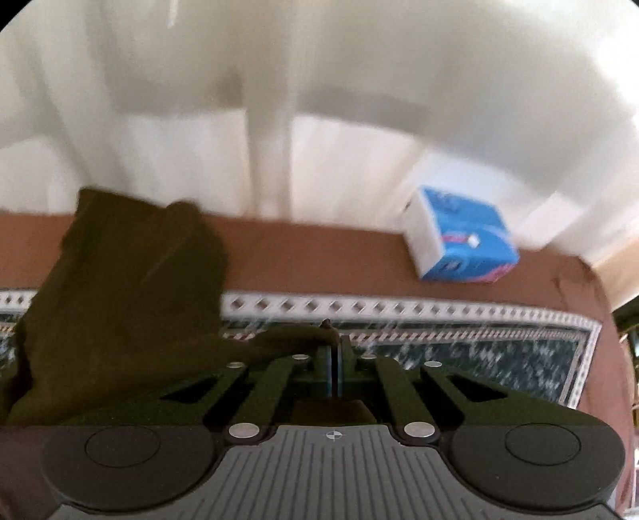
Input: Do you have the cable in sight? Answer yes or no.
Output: no
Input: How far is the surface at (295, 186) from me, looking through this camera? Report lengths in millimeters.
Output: The surface at (295, 186) sits about 291 mm away.
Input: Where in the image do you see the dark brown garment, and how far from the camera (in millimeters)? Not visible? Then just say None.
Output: (120, 288), 204 mm
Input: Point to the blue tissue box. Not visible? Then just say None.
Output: (463, 244)
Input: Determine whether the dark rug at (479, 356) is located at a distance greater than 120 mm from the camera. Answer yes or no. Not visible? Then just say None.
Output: yes
